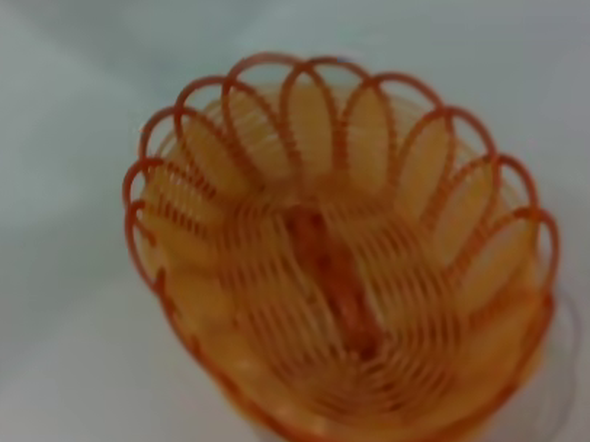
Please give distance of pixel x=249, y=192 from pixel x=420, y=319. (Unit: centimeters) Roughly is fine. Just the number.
9
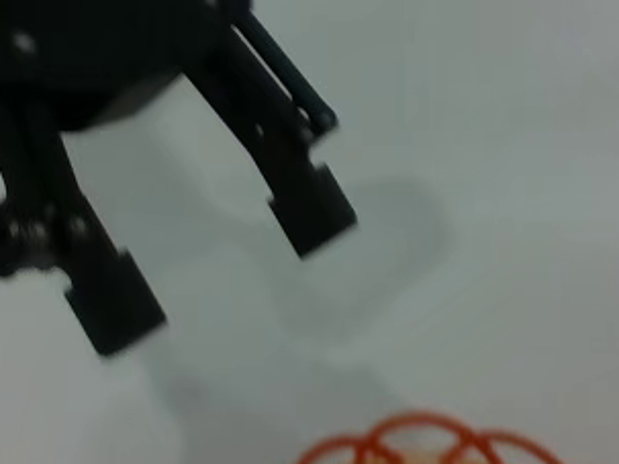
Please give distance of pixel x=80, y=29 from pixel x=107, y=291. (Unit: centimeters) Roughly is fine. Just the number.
6
